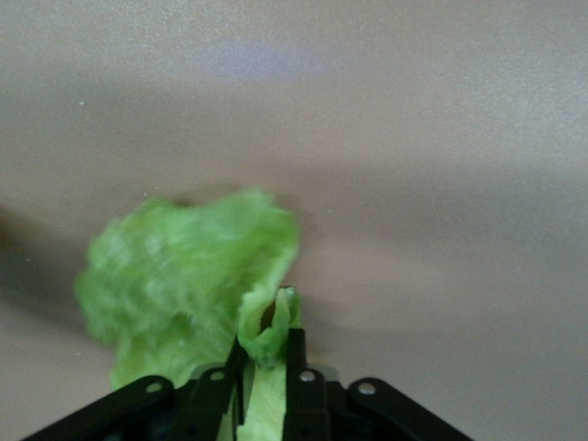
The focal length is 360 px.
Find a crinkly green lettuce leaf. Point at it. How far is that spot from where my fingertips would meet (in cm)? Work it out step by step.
Where the fingertips would meet: at (272, 351), depth ≈ 16.4 cm
Crinkly green lettuce leaf: at (175, 277), depth ≈ 14.4 cm
Ahead = object depth − fingertip depth = 14.4 − 16.4 = -2.0 cm
Right of the fingertips ≈ -3.8 cm
Down from the fingertips ≈ -3.7 cm
Straight-line distance = √(ahead² + right² + down²) = √((-2.0)² + (-3.8)² + (-3.7)²) = 5.7 cm
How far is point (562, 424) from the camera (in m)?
0.175
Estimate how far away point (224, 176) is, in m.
0.144
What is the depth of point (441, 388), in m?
0.172
